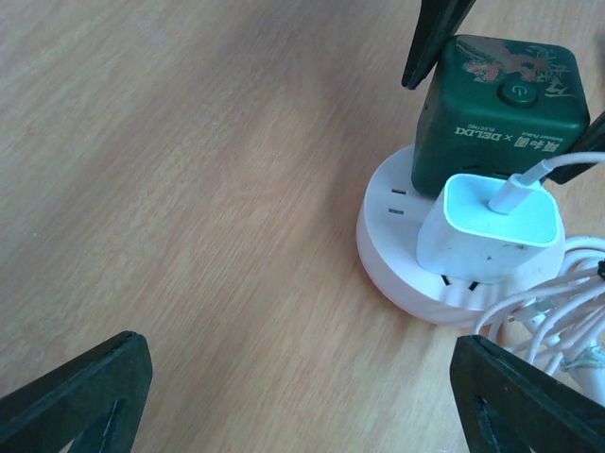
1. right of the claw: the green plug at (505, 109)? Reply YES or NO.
YES.
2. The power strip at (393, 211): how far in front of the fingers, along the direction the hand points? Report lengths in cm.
Approx. 10.3 centimetres.
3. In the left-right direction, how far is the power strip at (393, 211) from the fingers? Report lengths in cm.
Right 4.6 centimetres.
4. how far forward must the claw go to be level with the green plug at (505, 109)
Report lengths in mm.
Approx. 76 millimetres.
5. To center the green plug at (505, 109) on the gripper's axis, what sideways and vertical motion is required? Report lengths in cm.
Right 7.7 centimetres, up 5.0 centimetres.
